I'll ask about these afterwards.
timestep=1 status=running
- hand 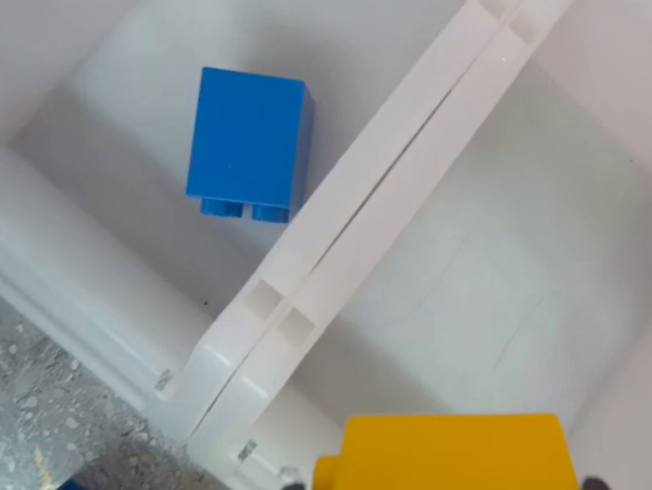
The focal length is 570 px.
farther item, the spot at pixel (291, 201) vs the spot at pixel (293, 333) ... the spot at pixel (291, 201)
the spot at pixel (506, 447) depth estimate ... 9.3 centimeters
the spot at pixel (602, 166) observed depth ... 20.6 centimeters
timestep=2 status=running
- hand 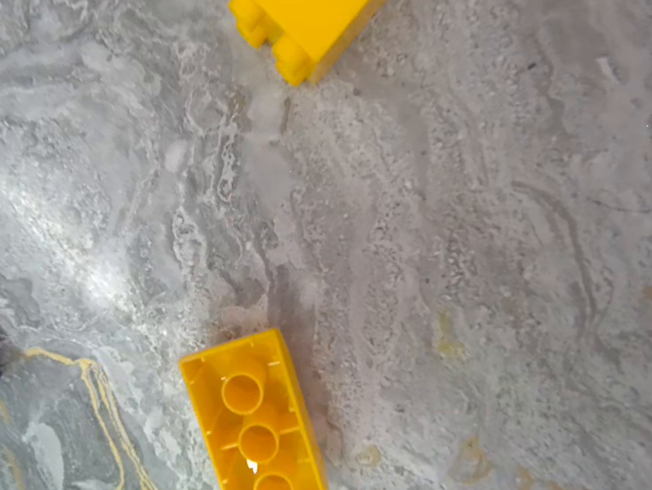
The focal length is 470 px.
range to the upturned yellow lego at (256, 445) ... 14.7 centimeters
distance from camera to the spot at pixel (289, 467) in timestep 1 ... 17.6 centimeters
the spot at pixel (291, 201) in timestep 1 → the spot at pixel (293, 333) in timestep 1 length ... 5.6 centimeters
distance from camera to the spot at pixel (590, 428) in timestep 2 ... 17.4 centimeters
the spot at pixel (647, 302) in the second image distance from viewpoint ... 17.0 centimeters
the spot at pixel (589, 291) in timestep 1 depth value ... 20.8 centimeters
